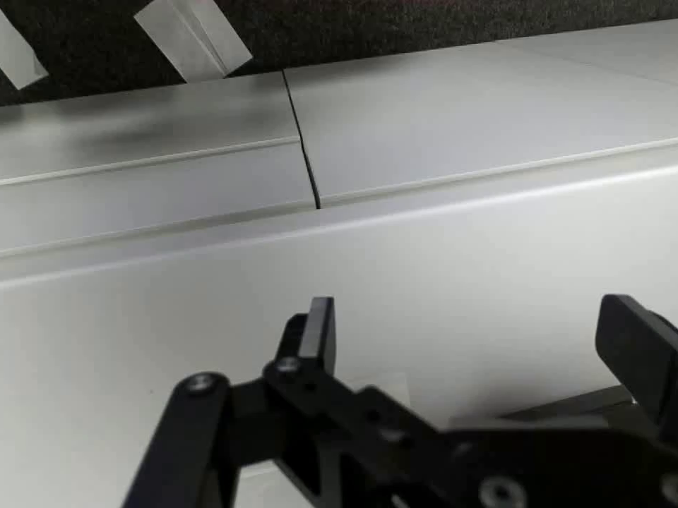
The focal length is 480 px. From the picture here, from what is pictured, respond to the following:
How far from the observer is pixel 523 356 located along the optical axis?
0.410 m

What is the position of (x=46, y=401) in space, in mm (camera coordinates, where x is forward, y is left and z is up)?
(360, 208, -105)

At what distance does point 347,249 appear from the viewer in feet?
1.107

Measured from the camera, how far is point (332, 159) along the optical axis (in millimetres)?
407

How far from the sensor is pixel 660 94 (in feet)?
1.520

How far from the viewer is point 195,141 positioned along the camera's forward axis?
1.628 feet

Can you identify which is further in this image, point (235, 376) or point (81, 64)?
point (81, 64)

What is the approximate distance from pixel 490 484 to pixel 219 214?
302 millimetres

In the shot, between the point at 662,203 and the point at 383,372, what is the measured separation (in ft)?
0.838

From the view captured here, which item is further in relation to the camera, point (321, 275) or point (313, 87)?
point (313, 87)

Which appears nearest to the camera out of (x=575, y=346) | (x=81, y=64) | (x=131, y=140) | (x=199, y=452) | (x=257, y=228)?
(x=199, y=452)

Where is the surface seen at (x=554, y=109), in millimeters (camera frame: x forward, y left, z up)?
(461, -211, 143)

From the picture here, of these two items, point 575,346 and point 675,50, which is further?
point 675,50

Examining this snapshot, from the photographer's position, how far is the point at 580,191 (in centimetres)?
34.4

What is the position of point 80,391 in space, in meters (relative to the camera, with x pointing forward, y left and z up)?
(0.361, 0.185, -0.099)

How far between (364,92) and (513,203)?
331mm

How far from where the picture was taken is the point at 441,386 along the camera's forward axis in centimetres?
41.2

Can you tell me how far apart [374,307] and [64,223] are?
0.231 metres

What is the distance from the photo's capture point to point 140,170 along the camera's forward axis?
17.34 inches

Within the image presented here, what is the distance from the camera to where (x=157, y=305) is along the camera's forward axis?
0.337m

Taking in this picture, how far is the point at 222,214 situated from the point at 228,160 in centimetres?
10.9

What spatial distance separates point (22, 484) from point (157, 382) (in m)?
0.143

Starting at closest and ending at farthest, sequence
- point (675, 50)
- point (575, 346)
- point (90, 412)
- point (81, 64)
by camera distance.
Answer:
point (90, 412)
point (575, 346)
point (675, 50)
point (81, 64)
